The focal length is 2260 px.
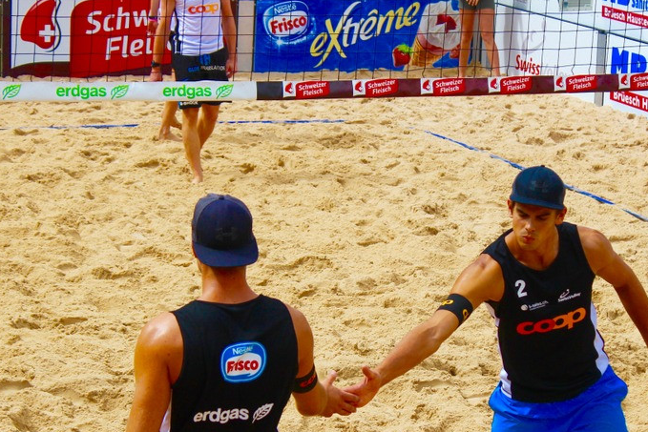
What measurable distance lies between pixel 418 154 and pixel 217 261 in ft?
35.8

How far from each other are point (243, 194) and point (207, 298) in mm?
9096

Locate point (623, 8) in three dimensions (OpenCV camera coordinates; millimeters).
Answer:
(2643, -1834, 20047)

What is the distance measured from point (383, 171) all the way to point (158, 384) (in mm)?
10276

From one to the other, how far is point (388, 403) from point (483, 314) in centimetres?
168

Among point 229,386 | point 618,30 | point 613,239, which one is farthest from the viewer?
point 618,30

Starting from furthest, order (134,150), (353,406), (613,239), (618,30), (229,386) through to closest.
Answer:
(618,30)
(134,150)
(613,239)
(353,406)
(229,386)

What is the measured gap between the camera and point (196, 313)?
5.07m

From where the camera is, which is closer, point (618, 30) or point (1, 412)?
point (1, 412)

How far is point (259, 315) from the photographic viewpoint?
517 cm

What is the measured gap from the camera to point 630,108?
63.7 feet

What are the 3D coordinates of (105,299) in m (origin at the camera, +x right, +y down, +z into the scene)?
(-1.09, 0.42, 11.22)

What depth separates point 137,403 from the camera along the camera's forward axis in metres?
5.03

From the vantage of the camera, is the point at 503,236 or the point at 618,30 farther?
the point at 618,30

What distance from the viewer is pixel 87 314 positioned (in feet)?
35.7

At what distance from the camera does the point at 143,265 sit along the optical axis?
1197cm

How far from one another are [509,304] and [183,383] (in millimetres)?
1871

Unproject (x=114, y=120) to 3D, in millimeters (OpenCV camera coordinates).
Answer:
(-1629, -744, 17636)

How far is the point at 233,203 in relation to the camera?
17.2ft

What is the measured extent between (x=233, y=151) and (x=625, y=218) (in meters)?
3.48

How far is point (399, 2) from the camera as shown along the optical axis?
23528 millimetres

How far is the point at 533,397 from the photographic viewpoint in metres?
6.68

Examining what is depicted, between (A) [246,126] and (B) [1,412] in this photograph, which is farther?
(A) [246,126]
